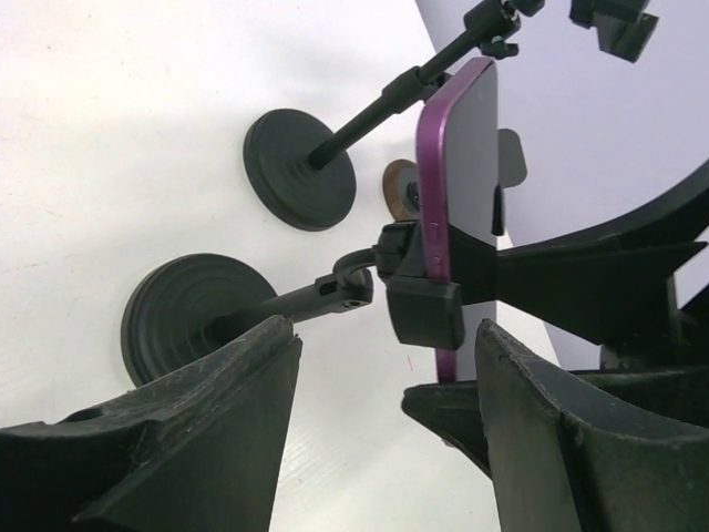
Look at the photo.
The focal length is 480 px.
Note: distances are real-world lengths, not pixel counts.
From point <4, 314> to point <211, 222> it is 5.4 inches.
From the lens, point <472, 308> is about 6.9 inches away.
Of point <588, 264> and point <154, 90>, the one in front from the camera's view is point <588, 264>.
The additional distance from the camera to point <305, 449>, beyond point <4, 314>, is 3.7 inches.
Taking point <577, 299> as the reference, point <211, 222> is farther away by 6.2 inches.
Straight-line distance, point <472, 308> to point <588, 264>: 2.4 inches.
